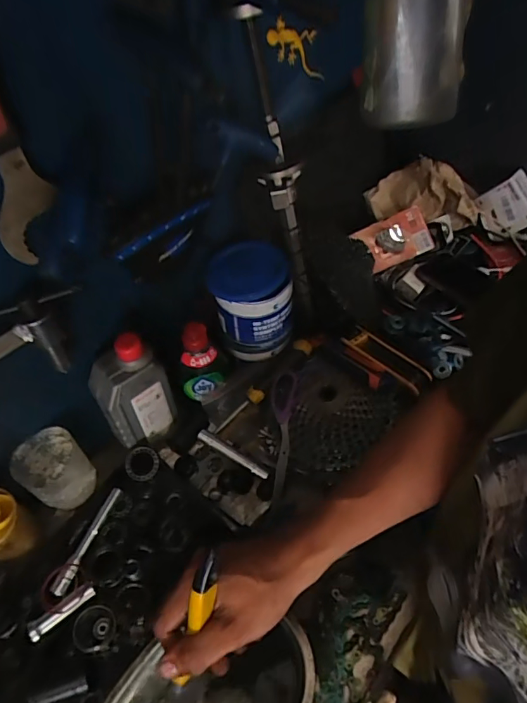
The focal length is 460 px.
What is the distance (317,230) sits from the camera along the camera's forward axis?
81.4cm

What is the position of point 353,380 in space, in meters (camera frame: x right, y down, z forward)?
(0.115, 0.038, 0.592)

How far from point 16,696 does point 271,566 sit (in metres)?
0.31

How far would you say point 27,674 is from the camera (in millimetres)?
466

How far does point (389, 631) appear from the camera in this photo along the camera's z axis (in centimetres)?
47.1

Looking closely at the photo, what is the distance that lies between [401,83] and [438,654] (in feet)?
1.51

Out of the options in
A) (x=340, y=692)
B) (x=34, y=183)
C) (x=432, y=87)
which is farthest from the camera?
(x=340, y=692)

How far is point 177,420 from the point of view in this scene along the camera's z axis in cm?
62.1

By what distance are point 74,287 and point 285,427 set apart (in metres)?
0.30

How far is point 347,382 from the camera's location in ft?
1.94

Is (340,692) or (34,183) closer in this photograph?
(34,183)

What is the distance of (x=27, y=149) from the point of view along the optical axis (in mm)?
388

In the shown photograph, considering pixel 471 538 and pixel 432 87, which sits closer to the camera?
pixel 432 87

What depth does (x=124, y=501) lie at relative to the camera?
577 mm

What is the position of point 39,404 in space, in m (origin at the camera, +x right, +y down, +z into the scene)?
(-0.257, 0.061, 0.531)

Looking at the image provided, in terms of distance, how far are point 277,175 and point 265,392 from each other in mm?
278

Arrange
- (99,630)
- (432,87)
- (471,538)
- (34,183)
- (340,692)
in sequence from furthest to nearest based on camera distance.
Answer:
(99,630)
(340,692)
(34,183)
(471,538)
(432,87)

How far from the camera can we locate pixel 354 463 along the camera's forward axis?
0.57 meters

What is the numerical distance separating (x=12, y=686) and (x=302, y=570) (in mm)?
331

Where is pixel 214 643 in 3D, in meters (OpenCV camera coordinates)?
(-0.037, 0.217, 0.345)

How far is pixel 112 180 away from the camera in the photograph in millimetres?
466

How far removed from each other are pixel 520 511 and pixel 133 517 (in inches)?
17.42
